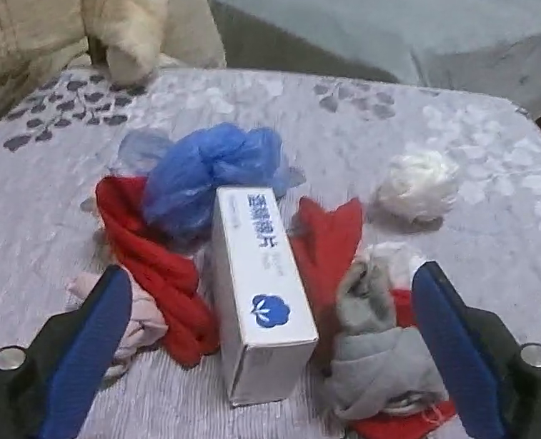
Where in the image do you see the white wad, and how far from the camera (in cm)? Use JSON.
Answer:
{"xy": [417, 182], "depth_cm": 27.9}

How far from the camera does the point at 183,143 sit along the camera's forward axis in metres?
0.253

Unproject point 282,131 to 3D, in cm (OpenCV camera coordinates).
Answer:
(1.1, -8.0, 39.3)

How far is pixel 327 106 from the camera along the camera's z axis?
0.424 metres

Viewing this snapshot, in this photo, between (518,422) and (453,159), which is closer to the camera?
(518,422)

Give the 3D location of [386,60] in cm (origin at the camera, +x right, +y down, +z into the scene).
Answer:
(19.3, -25.9, 67.1)

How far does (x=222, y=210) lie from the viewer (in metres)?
0.230

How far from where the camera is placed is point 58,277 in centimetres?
26.0

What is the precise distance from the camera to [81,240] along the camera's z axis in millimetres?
285

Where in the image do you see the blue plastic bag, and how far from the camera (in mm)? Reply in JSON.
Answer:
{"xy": [211, 175], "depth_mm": 251}

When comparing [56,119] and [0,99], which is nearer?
[56,119]

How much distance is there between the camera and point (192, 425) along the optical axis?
0.198 m

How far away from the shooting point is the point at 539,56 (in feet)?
3.207

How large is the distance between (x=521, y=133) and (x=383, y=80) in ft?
1.020

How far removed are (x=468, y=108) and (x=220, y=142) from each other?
0.310m

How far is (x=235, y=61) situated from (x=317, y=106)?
2.145ft

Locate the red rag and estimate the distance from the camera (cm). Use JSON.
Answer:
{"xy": [157, 278], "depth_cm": 23.4}

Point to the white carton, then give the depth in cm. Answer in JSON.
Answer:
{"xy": [260, 286], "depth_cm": 19.4}

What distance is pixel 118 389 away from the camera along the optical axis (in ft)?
0.685

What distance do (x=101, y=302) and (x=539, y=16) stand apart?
1346 mm

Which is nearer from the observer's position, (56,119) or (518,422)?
(518,422)
